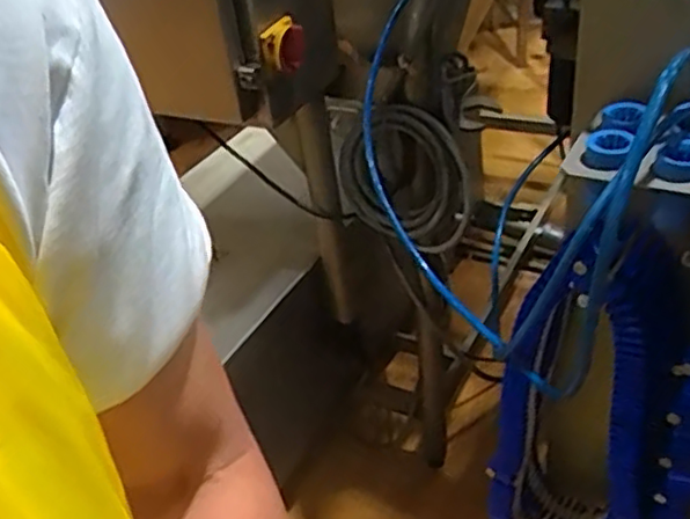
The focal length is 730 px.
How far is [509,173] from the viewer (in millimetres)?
2664

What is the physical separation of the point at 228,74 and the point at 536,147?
5.871 ft

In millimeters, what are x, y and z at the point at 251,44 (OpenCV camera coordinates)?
(-120, -277, 940)

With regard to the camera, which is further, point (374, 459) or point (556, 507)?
point (374, 459)

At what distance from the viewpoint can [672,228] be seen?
1.940 feet

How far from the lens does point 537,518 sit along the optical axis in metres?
0.934

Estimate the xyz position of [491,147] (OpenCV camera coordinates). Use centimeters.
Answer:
(55.5, -42.3, 276.5)

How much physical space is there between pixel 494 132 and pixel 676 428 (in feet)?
6.830

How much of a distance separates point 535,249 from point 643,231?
152.6 cm

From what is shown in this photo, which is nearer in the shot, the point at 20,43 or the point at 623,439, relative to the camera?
the point at 20,43

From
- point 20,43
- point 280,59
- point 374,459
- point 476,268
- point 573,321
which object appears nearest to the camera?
point 20,43

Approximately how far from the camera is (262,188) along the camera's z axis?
1.274 m

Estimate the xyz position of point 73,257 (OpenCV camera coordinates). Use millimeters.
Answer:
(-81, -1, 218)

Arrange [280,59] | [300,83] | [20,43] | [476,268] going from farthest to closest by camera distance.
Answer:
1. [476,268]
2. [300,83]
3. [280,59]
4. [20,43]

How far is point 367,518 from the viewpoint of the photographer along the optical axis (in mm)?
1544

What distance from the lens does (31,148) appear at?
0.197 meters

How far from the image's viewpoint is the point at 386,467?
160.9 cm

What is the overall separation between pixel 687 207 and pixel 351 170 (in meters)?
0.712

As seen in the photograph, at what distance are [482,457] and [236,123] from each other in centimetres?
113.1

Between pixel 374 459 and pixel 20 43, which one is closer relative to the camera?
pixel 20 43

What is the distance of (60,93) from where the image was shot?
0.199 metres

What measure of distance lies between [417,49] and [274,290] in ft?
1.659

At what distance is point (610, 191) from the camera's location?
0.486 meters
